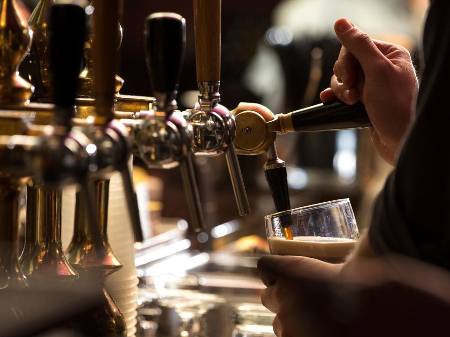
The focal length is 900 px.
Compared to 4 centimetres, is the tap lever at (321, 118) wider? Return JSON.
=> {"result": false}
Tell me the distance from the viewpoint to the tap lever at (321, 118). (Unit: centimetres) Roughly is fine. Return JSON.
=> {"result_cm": 94}
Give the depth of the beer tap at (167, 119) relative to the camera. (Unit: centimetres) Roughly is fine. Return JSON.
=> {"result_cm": 76}
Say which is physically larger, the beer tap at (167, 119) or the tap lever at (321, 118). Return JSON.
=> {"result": "beer tap"}
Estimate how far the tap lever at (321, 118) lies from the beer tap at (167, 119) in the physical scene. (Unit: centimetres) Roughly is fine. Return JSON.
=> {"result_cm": 23}
